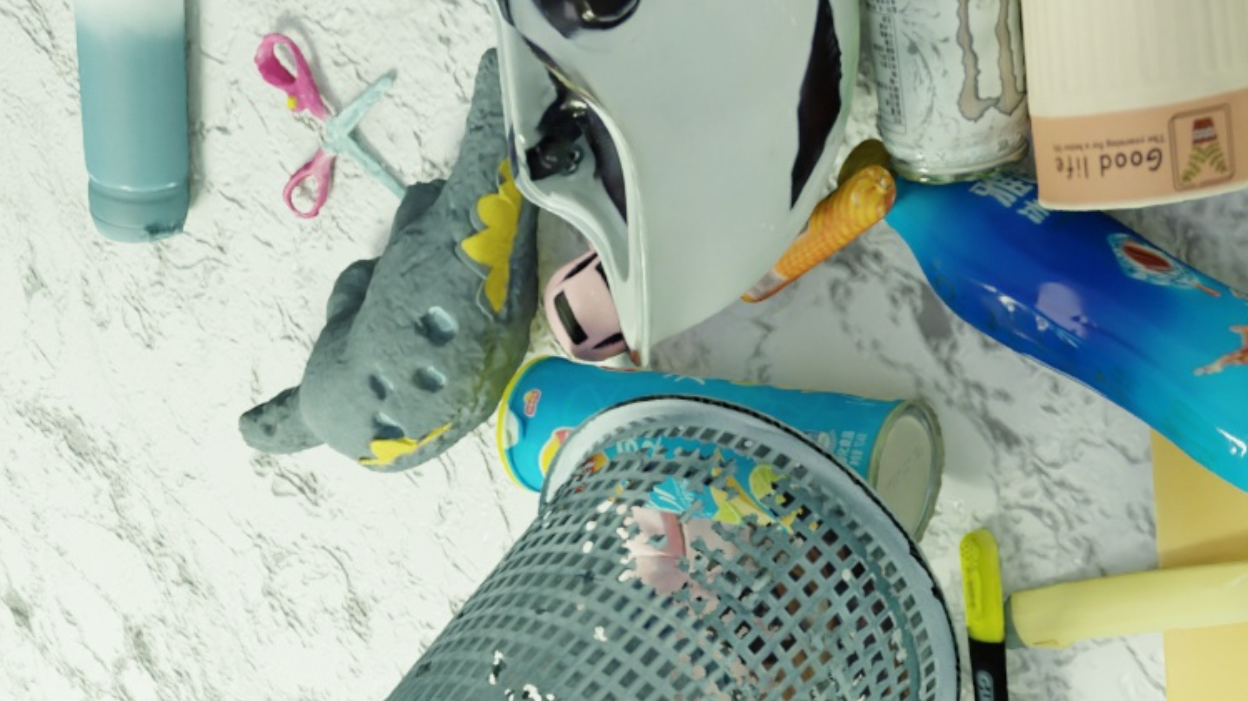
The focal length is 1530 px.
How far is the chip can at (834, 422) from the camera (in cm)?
72.5
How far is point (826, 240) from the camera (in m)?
0.645
